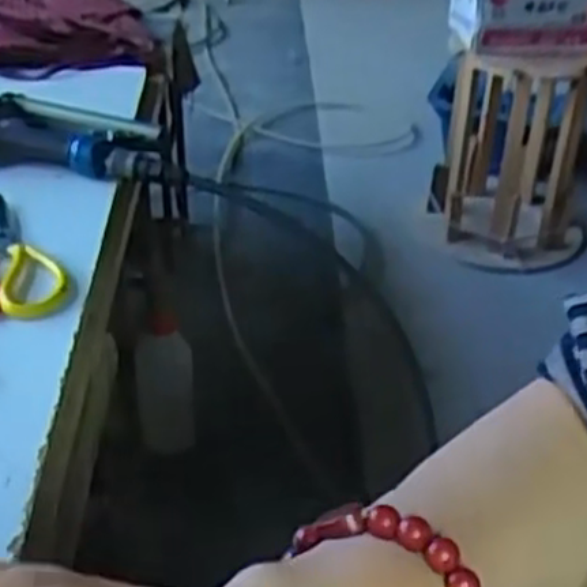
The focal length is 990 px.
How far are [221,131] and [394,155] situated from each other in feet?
1.03

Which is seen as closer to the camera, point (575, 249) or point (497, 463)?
point (497, 463)

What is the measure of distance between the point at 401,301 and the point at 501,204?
223 millimetres

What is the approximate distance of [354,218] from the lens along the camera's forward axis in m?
1.66

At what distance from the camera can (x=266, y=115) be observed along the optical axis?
187.2 cm

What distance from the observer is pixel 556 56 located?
138.2 cm

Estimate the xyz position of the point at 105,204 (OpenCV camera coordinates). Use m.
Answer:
(-0.168, -0.078, 0.901)

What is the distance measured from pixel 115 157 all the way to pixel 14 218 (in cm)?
12.5

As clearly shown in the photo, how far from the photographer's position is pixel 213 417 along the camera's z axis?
1.29 meters

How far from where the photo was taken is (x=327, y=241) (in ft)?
5.23

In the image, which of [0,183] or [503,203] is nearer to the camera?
[0,183]

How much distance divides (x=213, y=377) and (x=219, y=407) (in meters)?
0.05

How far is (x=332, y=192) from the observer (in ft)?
5.63

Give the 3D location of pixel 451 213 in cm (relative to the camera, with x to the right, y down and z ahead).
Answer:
(24.9, -12.4, 157.9)

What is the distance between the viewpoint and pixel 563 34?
136.1cm

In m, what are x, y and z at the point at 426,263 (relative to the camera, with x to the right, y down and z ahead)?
(0.210, -0.045, 1.568)

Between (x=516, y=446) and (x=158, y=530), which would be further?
(x=158, y=530)

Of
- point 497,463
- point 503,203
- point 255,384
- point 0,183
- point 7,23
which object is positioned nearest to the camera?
point 497,463

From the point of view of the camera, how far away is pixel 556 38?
136.5 cm

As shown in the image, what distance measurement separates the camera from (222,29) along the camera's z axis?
2.06 metres

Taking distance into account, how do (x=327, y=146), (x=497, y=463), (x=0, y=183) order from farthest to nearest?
(x=327, y=146) > (x=0, y=183) > (x=497, y=463)

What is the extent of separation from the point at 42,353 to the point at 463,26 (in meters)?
0.86

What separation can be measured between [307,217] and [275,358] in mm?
324
